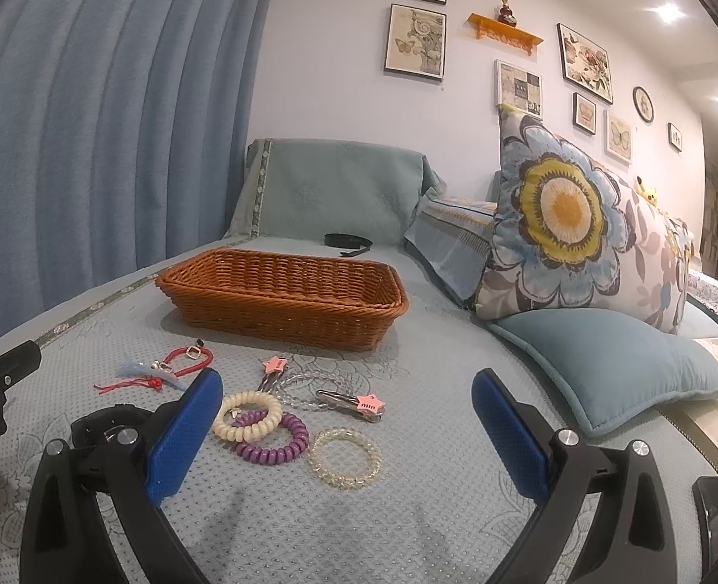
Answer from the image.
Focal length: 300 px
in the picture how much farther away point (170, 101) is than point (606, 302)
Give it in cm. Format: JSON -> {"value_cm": 24.5}
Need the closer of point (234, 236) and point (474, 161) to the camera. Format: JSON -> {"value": "point (234, 236)"}
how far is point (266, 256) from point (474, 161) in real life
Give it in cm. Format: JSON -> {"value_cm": 130.7}
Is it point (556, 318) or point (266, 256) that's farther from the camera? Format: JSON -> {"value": "point (266, 256)"}
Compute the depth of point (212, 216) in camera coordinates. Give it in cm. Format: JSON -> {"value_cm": 112.6}
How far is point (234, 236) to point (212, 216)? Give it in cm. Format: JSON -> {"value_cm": 13.4}
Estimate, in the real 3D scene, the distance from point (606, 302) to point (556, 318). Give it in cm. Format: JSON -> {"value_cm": 14.2}
